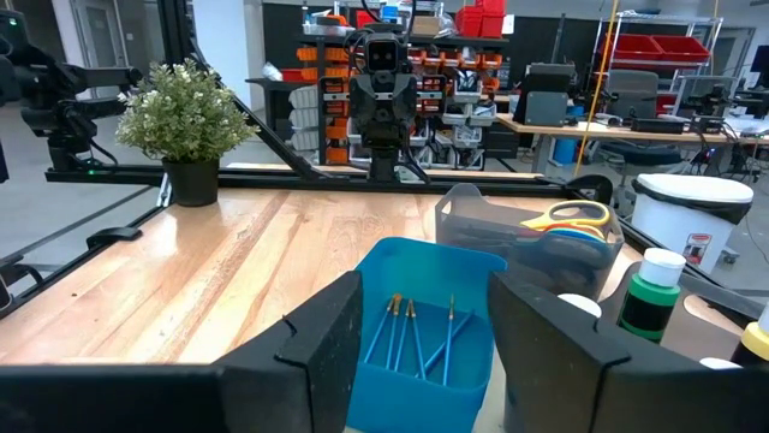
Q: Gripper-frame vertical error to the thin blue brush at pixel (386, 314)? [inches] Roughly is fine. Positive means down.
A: 7
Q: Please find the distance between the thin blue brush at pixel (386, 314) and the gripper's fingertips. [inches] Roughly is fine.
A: 12
